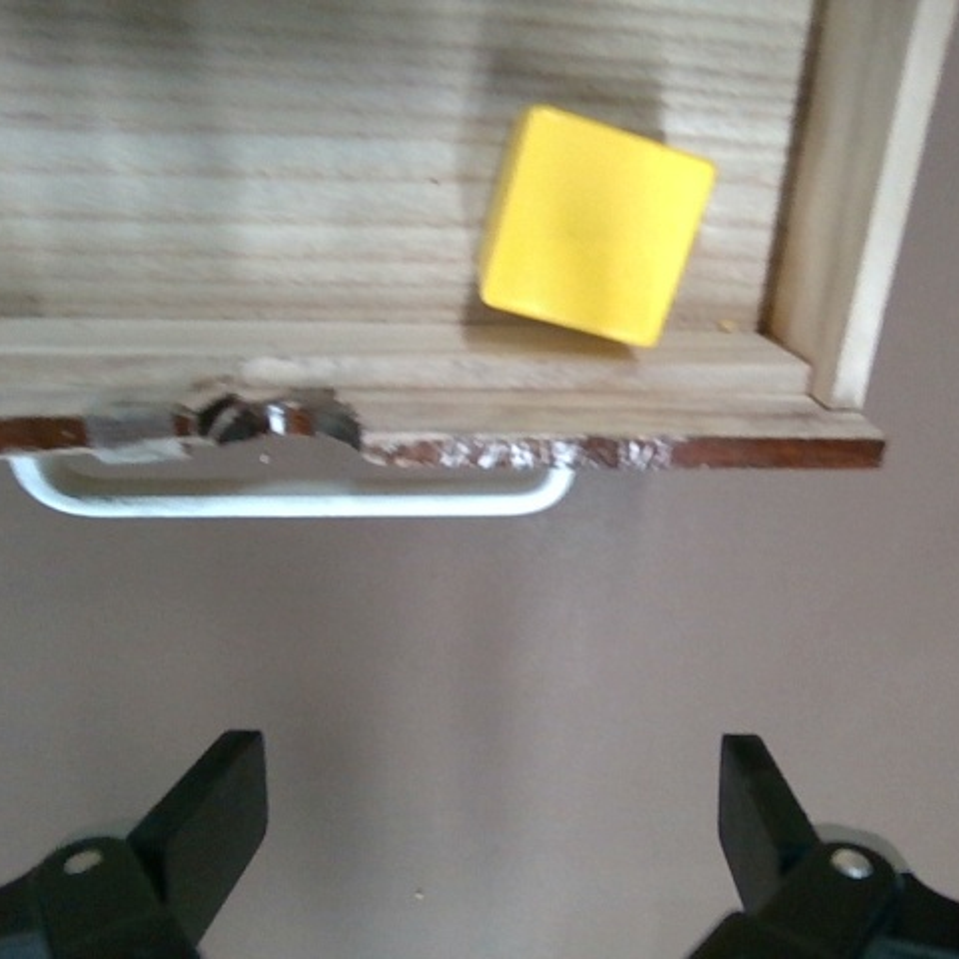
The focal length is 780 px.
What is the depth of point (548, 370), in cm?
22.4
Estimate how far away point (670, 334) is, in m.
0.25
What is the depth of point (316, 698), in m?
0.44
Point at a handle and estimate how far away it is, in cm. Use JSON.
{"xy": [490, 494], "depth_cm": 24.6}
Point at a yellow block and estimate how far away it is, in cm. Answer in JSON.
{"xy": [598, 208], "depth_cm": 19.5}
